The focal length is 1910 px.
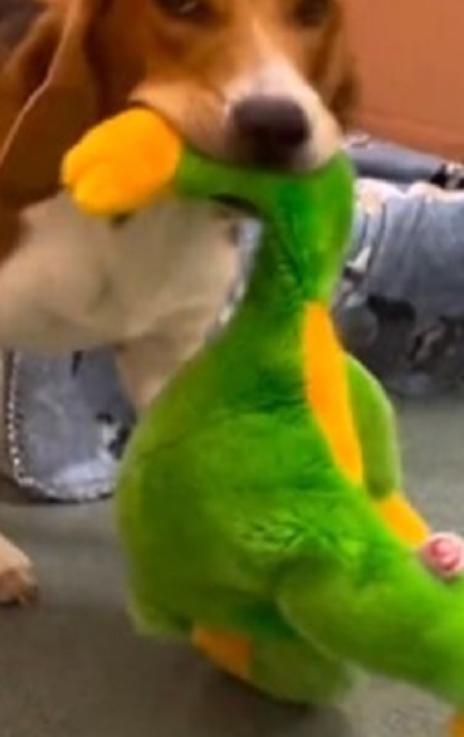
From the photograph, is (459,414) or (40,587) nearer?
(40,587)

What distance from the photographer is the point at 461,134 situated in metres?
2.63

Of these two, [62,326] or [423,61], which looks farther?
[423,61]

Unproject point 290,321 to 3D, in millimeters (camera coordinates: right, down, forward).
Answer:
(41, -33, 1344)

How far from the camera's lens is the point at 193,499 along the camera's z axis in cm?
133

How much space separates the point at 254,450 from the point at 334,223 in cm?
19

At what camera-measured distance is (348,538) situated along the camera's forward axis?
1.25 m

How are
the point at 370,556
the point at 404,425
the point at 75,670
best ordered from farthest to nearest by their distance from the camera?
1. the point at 404,425
2. the point at 75,670
3. the point at 370,556

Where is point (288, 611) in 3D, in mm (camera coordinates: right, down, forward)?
(37, 162, 1288)

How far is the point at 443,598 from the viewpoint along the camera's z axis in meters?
1.22

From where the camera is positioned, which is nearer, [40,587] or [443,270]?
[40,587]

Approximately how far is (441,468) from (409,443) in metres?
0.11

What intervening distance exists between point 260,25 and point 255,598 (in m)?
0.41

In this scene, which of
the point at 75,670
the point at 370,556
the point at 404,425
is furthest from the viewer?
the point at 404,425

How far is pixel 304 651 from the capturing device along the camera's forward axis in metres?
1.39

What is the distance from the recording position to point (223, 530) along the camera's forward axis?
1.30 m

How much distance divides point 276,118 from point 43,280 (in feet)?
1.23

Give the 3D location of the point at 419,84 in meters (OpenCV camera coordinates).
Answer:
(0.26, -0.40, 2.67)

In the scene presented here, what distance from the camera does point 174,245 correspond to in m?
1.62

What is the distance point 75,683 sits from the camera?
151 cm

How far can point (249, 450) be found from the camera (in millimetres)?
1309

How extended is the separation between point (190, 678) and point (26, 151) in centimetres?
43

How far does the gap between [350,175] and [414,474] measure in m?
0.68
